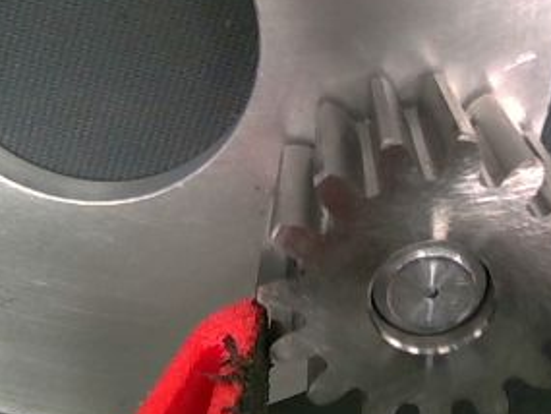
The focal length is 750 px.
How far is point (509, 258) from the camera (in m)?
0.085
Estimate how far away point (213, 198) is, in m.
0.110
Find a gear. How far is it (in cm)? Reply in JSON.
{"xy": [426, 215], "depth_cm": 8.3}
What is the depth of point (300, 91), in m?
0.105
